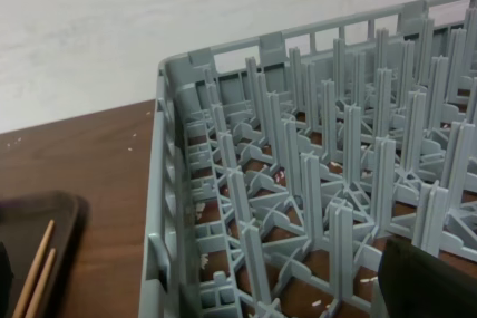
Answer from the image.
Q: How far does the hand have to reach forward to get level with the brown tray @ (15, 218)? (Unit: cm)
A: 26.0
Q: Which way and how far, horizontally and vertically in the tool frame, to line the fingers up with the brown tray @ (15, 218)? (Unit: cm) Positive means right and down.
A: [-20.7, 17.9]
